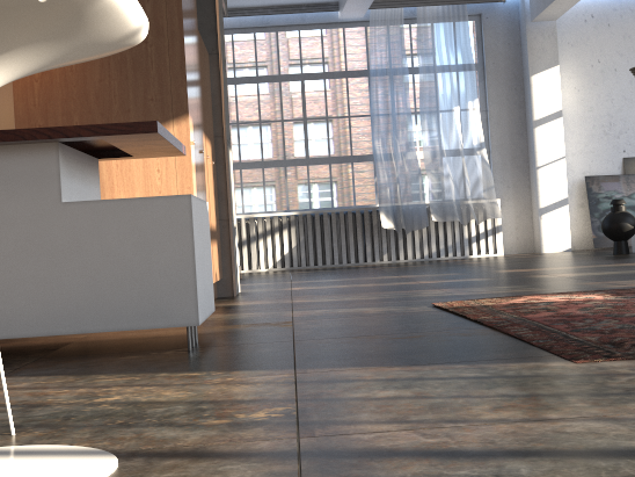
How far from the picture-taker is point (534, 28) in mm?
15463

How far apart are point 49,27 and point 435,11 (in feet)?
46.6

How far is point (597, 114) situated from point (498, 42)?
6.22ft

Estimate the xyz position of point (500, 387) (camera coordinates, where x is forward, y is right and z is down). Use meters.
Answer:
(2.82, 0.50, 0.41)

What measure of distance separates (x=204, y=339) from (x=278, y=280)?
6.70 m

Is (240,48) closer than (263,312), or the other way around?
(263,312)

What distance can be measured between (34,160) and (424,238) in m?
11.5

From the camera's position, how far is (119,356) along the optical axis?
4304 mm

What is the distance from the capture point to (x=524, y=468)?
186cm

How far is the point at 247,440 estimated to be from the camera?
2.30m

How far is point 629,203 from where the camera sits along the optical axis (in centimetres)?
1567

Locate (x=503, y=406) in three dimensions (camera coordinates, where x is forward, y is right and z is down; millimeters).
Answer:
(2512, 456, 411)

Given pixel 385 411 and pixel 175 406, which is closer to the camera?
pixel 385 411

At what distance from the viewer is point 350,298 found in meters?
7.25

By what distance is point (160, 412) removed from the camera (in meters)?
2.77

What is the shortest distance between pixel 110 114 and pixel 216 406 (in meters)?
3.92

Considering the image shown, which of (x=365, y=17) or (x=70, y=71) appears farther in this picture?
(x=365, y=17)

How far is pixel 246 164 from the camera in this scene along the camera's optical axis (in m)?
15.7

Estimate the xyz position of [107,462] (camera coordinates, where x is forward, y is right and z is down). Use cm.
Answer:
(214, -43, 46)

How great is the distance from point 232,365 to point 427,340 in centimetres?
85

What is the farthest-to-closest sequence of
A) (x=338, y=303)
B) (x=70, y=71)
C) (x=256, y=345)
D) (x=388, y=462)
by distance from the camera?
(x=338, y=303) → (x=70, y=71) → (x=256, y=345) → (x=388, y=462)

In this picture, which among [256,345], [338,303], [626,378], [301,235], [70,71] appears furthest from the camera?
[301,235]

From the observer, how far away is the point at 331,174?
15718 mm
